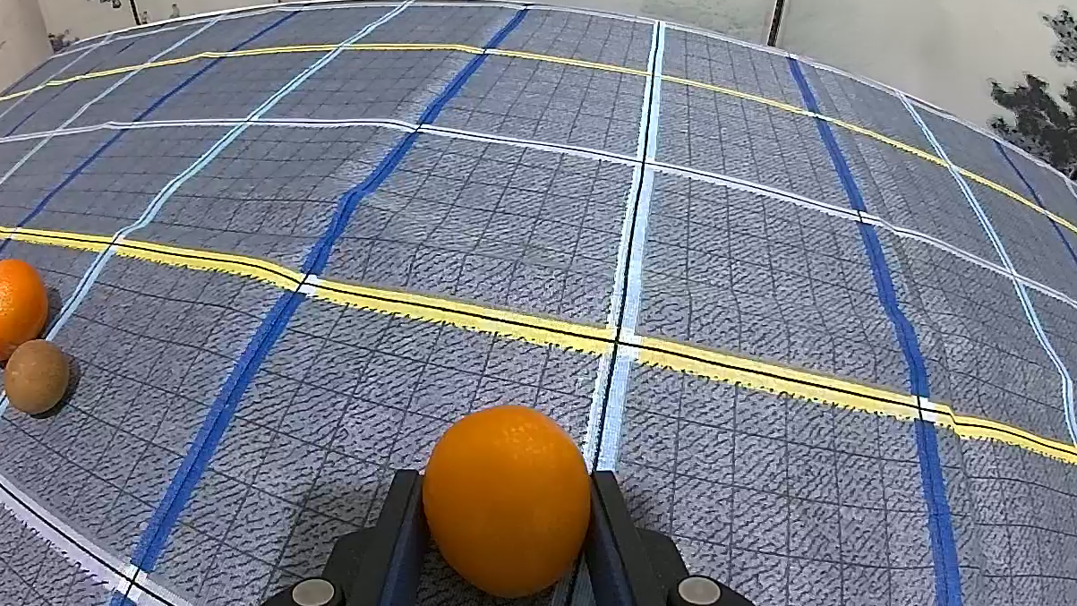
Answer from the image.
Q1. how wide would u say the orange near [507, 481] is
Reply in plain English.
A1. The span of the orange near [507, 481] from edge to edge is 32 mm.

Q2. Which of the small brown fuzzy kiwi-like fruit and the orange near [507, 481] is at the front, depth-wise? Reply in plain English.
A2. Out of the small brown fuzzy kiwi-like fruit and the orange near [507, 481], closest to the camera is the orange.

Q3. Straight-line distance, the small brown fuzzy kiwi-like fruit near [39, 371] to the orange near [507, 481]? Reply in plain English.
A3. The straight-line distance between the small brown fuzzy kiwi-like fruit near [39, 371] and the orange near [507, 481] is 152 mm.

